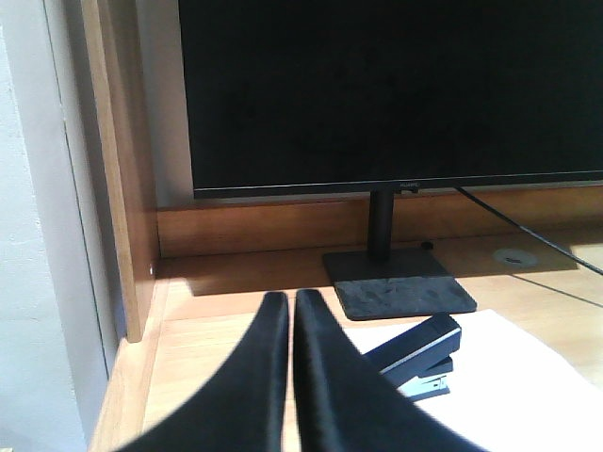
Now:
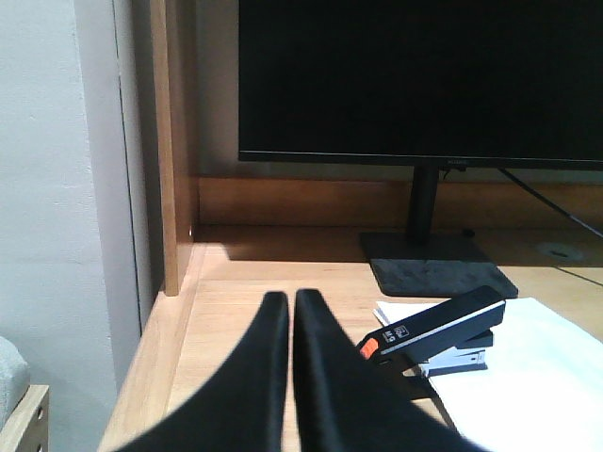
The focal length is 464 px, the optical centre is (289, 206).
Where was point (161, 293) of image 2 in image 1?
[123, 340]
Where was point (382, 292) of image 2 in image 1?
[347, 317]
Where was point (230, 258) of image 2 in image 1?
[193, 294]
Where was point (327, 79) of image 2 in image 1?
[276, 112]
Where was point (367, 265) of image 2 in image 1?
[332, 288]
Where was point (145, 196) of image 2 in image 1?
[101, 238]
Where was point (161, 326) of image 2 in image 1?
[125, 379]
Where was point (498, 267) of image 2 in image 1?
[457, 280]
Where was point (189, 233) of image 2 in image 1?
[150, 271]
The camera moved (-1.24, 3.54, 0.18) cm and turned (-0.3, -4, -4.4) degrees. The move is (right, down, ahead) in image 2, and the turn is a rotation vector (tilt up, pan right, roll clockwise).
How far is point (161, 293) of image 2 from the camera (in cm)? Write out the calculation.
In image 1: (123, 340)
Lens distortion: small
Corrected for the turn = (123, 340) rotated by (0.3, 4, 4.4) degrees = (150, 323)
Parallax in y = 323 − 293 = 30 px
Pixels from centre = 323 − 206 = 117 px
Depth = (focal length × move down − pixels from centre × move ahead) ÷ parallax = (464 × 3.54 − 117 × 0.18) ÷ 30 = (1642.56 − 21.06) ÷ 30 = 1621.5 ÷ 30 = 54.0 cm
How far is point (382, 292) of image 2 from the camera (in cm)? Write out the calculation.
In image 1: (347, 317)
Lens distortion: small
Corrected for the turn = (347, 317) rotated by (0.3, 4, 4.4) degrees = (371, 321)
Parallax in y = 321 − 292 = 29 px
Pixels from centre = 321 − 206 = 115 px
Depth = (focal length × move down − pixels from centre × move ahead) ÷ parallax = (464 × 3.54 − 115 × 0.18) ÷ 29 = (1642.56 − 20.7) ÷ 29 = 1621.86 ÷ 29 = 55.9 cm
